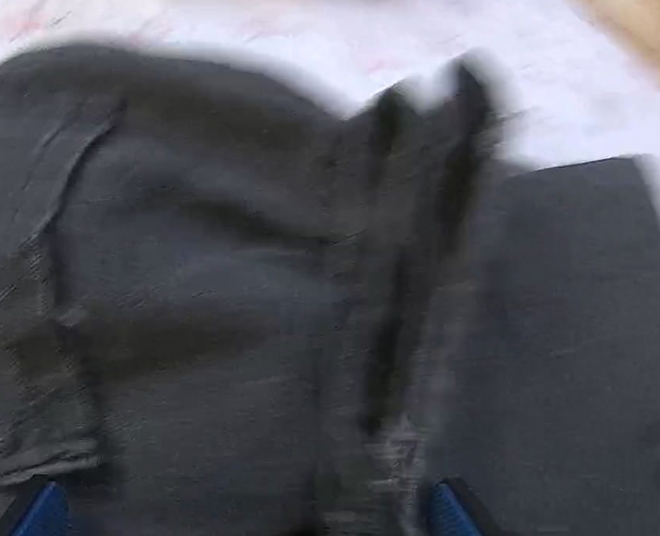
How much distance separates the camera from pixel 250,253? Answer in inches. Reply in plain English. Looks like 5.5 in.
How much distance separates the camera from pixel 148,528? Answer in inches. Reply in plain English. Looks like 4.0 in.
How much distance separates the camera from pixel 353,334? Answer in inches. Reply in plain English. Looks like 5.2 in.
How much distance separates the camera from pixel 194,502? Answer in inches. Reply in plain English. Looks like 4.2 in.
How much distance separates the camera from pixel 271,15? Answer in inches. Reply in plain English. Looks like 13.4 in.
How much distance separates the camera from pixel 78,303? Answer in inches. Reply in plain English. Looks like 4.6 in.
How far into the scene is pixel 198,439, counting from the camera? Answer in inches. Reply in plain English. Around 4.4 in.
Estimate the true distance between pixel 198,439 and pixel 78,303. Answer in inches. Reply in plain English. Roughly 1.9 in.
